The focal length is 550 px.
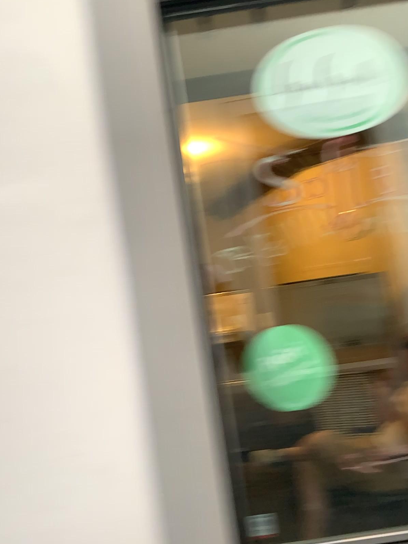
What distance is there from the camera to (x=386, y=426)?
3.16 m

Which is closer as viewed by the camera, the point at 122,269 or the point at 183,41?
the point at 122,269

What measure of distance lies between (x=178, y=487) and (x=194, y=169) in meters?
3.48

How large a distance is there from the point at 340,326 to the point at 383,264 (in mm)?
871

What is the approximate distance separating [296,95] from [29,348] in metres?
1.17

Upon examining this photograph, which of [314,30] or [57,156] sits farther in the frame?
[314,30]

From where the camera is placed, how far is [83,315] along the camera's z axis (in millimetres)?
1500

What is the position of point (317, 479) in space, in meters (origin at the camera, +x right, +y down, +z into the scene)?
(0.64, 1.18, 3.17)

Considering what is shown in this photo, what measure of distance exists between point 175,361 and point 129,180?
0.51 meters

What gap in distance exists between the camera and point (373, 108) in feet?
6.04

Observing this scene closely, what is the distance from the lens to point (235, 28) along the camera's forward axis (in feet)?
7.25

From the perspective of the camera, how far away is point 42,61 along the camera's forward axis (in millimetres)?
1521

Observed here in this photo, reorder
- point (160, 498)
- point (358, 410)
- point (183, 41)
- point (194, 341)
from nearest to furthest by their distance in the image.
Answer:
1. point (160, 498)
2. point (194, 341)
3. point (183, 41)
4. point (358, 410)

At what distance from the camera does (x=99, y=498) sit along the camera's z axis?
1.49 meters

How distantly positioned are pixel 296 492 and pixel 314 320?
1113 mm

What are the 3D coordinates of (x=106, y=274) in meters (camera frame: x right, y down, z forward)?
(-0.27, 0.01, 1.50)

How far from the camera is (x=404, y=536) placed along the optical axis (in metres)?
1.73

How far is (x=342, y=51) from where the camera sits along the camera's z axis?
1.82 metres

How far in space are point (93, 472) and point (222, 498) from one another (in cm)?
43

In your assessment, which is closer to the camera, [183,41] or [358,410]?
[183,41]

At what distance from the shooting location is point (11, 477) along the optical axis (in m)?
1.49

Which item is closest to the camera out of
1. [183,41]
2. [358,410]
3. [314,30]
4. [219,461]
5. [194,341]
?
[194,341]

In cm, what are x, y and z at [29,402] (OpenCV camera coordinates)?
(-48, 36, 149)
